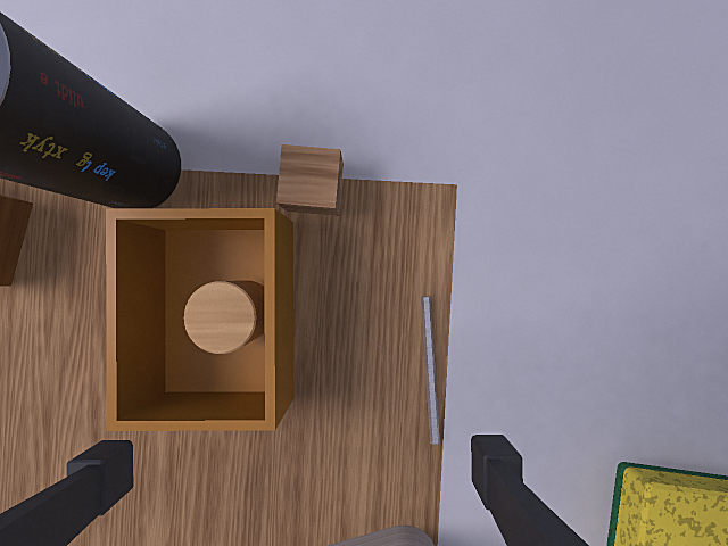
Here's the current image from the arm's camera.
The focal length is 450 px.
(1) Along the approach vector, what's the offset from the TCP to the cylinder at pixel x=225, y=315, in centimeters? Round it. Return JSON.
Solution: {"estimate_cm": 8}
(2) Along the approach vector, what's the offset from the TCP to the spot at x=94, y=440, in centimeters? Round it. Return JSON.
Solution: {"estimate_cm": 13}
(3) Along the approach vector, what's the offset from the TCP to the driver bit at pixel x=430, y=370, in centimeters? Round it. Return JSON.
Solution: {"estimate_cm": 13}
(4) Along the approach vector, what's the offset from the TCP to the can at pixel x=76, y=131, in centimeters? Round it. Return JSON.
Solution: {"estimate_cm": 4}
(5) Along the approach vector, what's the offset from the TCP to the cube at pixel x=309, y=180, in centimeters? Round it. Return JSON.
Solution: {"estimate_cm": 10}
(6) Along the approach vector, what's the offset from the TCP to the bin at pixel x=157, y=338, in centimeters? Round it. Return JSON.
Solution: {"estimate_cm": 12}
